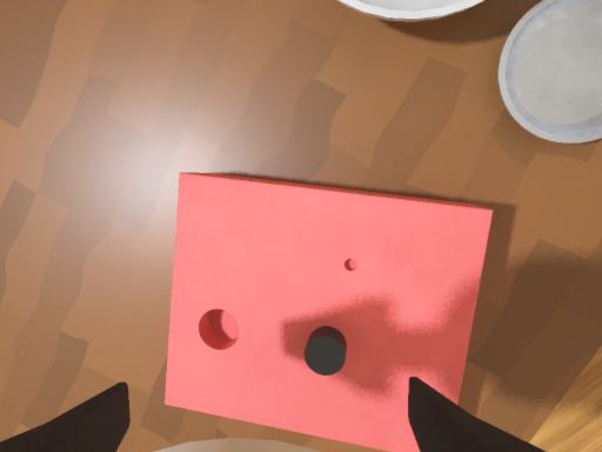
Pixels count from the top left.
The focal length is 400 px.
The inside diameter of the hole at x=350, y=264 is 0.6 cm.
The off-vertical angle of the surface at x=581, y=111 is 90 degrees.
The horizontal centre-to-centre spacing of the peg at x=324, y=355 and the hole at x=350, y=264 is 4.2 cm.
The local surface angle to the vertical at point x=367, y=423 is 90 degrees.
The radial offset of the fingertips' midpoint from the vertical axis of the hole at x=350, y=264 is 4.2 cm.
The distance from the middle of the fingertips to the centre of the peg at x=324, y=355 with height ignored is 1.5 cm.
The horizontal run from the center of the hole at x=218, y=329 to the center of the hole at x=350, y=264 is 7.6 cm.
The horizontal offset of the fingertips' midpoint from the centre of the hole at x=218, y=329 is 4.2 cm.
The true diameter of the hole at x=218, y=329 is 2.2 cm.
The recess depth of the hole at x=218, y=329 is 1.4 cm.
